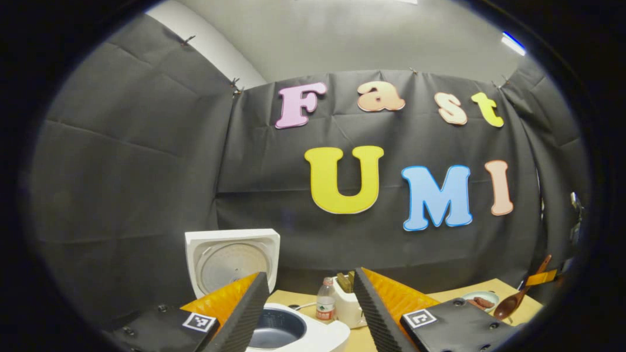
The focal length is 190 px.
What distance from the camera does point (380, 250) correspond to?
70.2cm

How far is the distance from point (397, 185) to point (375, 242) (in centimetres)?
29.2

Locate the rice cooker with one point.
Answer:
(297, 344)

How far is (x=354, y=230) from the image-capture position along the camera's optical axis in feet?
2.466

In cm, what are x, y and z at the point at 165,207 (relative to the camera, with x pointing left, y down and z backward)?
(64.3, 13.9, -61.7)

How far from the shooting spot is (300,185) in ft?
2.812

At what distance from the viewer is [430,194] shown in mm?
705

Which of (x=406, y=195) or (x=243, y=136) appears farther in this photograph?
(x=243, y=136)

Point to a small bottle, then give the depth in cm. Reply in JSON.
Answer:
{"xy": [325, 300], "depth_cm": 47.3}

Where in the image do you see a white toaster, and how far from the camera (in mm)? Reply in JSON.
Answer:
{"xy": [348, 306], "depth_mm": 430}

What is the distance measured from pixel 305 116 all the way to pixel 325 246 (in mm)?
759

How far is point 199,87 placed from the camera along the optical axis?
0.868 metres

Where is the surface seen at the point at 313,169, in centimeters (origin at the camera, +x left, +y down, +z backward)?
(-0.3, -3.5, -85.0)

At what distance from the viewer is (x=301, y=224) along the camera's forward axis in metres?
0.809

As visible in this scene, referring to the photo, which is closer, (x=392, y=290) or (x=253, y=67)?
(x=392, y=290)

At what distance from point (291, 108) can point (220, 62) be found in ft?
6.584

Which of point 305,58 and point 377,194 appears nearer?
point 377,194

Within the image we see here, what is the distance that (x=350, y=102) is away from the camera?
931mm

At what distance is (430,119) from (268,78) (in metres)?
3.299

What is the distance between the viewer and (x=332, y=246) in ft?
2.476
